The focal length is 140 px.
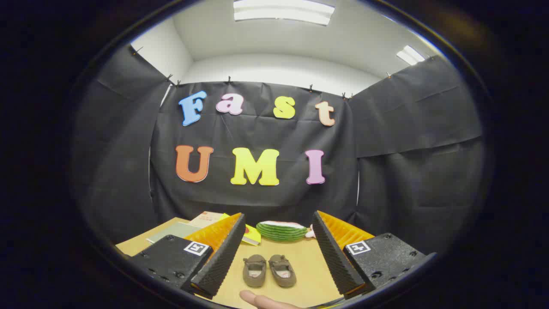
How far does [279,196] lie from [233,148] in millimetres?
568

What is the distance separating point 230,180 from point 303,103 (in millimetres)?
1027

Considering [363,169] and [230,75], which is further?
[230,75]

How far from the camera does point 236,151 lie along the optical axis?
1064 millimetres

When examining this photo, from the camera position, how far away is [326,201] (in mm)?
1108

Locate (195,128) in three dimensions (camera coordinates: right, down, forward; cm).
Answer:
(-72.8, -31.3, 103.1)

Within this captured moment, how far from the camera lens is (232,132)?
1090 millimetres

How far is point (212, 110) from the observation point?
1.092 metres

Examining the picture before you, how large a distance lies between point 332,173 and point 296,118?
2.107 feet

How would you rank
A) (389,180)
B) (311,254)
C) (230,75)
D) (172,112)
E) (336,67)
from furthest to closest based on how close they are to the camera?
1. (336,67)
2. (230,75)
3. (172,112)
4. (389,180)
5. (311,254)

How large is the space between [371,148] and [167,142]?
5.752 feet

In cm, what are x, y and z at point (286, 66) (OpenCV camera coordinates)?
(8.3, -136.8, 140.9)

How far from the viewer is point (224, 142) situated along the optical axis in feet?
3.487

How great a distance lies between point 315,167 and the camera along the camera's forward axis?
3.730 feet

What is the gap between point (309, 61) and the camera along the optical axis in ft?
4.790

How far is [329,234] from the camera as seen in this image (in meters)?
0.095

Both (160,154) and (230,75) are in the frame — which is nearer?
(160,154)

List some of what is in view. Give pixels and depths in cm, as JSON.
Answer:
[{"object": "wooden table", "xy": [307, 262], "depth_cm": 47.3}, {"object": "green striped watermelon-slice toy", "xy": [281, 230], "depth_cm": 69.3}, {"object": "yellow card", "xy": [253, 235], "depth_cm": 69.2}]
